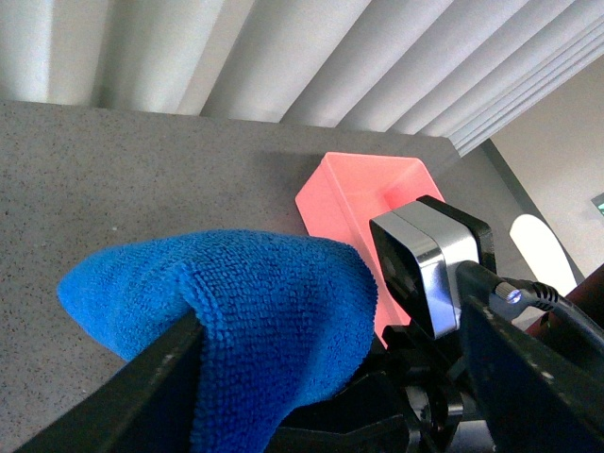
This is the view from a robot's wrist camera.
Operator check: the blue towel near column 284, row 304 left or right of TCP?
Left.
